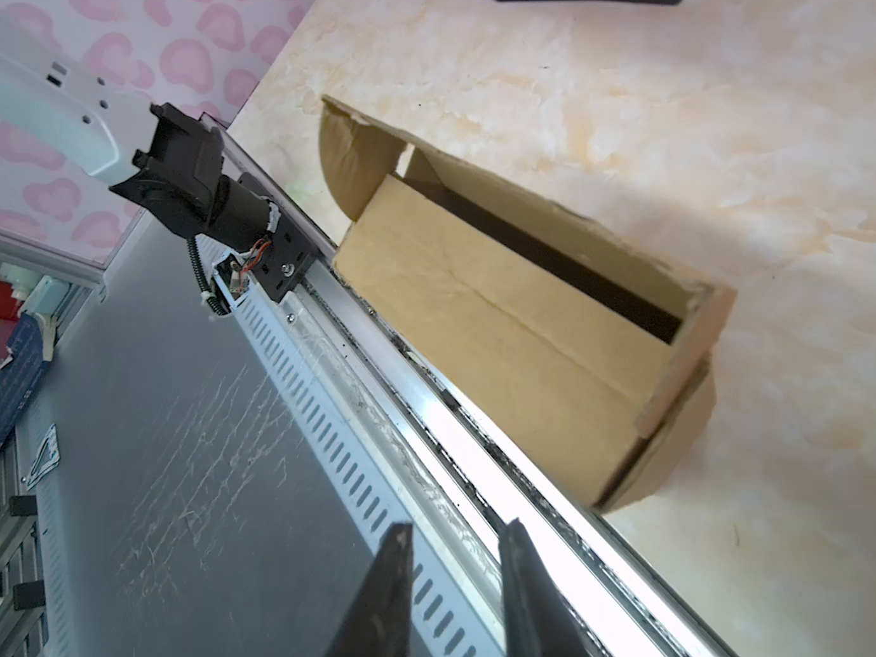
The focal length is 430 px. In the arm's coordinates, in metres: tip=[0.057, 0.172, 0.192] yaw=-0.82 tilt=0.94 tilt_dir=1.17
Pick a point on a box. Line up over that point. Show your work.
Box: at (565, 326)
Where the gripper would land: (609, 508)
Offset right in the picture ≈ 0.019 m, after correcting for the viewing angle (in raw pixels, the point is left of the landing spot)
Offset up in the picture ≈ 0.057 m
Picture right, in the arm's axes = (cos(yaw), sin(yaw)) = (cos(-0.82), sin(-0.82)) = (0.682, -0.731)
Picture up, in the arm's axes = (-sin(yaw), cos(yaw)) = (0.731, 0.682)
Move = offset right × picture right + offset up × picture up = 0.019 × (0.682, -0.731) + 0.057 × (0.731, 0.682) = (0.055, 0.025) m
Goal = tip + move = (0.057, 0.172) + (0.055, 0.025) = (0.112, 0.197) m
Distance to move = √(0.055² + 0.025²) = 0.060 m
Lined up to begin with (within 0.02 m)? 0.060 ≥ 0.02, so no
